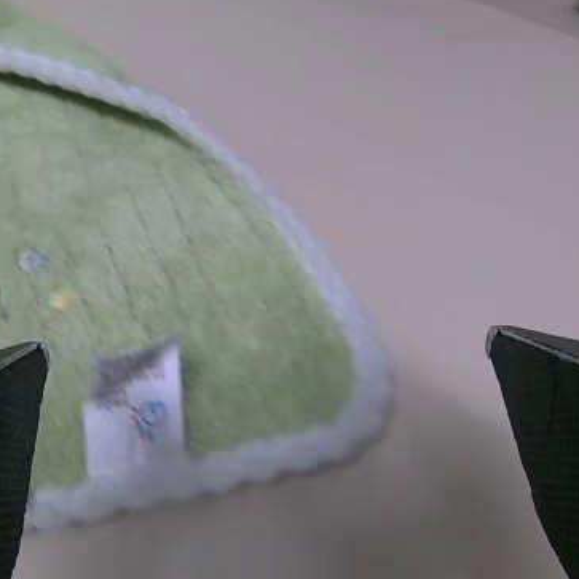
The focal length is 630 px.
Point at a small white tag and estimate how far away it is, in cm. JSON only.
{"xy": [136, 407], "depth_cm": 15.2}
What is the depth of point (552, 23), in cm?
37.9
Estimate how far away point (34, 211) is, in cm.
20.4
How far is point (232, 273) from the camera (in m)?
0.190
